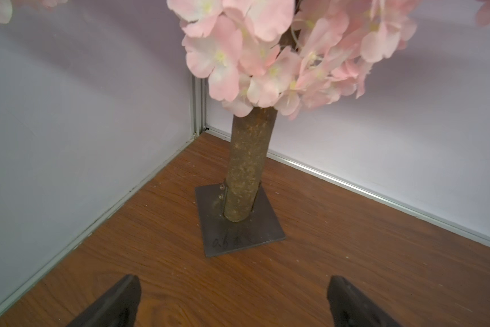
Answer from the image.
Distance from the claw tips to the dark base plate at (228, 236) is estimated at 9.2 inches.
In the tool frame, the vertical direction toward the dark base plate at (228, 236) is down.
